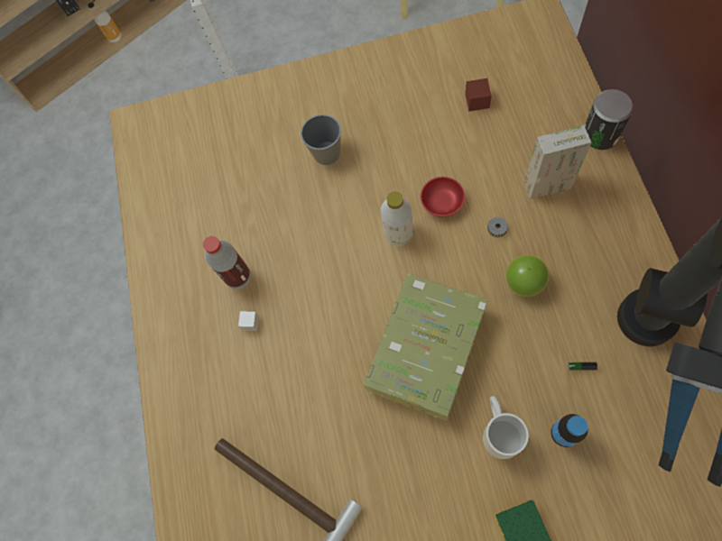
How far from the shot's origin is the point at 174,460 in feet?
3.89

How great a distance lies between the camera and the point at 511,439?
3.724 feet

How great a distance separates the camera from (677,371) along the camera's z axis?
0.77 metres

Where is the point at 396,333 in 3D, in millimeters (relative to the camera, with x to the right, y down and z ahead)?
(64, 113, 1163)

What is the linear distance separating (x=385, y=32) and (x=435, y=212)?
1.57 meters

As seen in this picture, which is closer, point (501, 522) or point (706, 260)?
point (706, 260)

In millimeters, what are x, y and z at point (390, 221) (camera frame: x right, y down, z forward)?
(54, -91, 1191)

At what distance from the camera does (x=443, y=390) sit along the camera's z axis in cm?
111.8

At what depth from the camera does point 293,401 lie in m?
1.20

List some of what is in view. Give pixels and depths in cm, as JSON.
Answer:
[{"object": "cup", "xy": [322, 137], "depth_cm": 137.6}, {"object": "bottle", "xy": [226, 262], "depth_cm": 117.9}, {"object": "gear", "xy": [495, 230], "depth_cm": 126.7}, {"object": "battery", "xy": [582, 366], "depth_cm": 115.7}]

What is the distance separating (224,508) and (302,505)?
149mm

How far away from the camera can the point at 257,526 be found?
1.13 meters

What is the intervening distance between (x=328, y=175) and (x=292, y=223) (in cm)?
13.0

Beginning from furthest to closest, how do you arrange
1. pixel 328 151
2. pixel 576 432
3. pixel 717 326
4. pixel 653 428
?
pixel 328 151 → pixel 653 428 → pixel 576 432 → pixel 717 326

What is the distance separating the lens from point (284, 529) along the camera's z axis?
1125mm

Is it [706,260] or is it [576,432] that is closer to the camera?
[706,260]

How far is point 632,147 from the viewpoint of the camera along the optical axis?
4.963 ft

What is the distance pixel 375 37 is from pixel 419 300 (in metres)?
1.75
